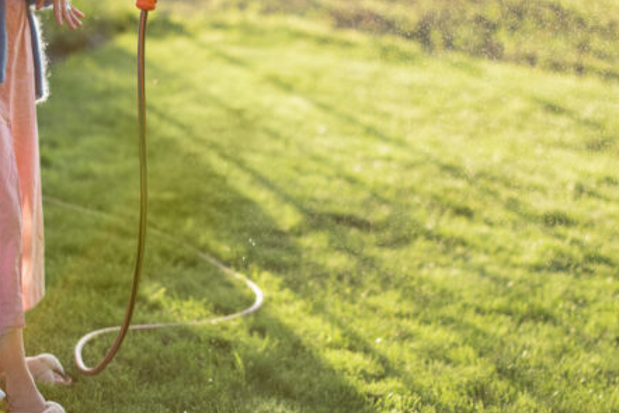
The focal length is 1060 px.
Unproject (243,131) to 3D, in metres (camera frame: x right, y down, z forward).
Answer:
(-0.41, -0.47, 6.58)

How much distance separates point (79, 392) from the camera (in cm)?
351

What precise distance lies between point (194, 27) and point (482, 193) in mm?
4591

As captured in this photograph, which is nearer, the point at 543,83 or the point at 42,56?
the point at 42,56

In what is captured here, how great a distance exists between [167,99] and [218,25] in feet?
8.67

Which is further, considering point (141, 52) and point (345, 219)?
point (345, 219)

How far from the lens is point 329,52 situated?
8.80m

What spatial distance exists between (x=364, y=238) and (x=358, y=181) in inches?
31.6

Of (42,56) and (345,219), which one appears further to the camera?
(345,219)

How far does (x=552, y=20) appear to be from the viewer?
980 centimetres

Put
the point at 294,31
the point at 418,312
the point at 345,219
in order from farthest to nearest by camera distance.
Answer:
the point at 294,31, the point at 345,219, the point at 418,312

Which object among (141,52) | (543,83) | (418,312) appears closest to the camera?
(141,52)

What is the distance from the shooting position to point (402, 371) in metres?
3.79

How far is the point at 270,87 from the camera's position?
7.69 m

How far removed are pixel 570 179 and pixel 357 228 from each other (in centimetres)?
139

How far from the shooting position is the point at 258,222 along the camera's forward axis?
519 centimetres

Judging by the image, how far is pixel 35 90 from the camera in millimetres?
3419

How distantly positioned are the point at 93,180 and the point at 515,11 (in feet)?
18.8

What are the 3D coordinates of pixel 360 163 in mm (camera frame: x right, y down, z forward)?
(289, -248, 6088)

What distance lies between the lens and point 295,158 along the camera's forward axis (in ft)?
20.2

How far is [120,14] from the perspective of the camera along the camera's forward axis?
9.26 metres

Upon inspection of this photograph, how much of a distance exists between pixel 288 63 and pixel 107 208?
3365mm

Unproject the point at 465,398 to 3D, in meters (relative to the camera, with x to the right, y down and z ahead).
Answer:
(0.52, 0.64, 3.63)
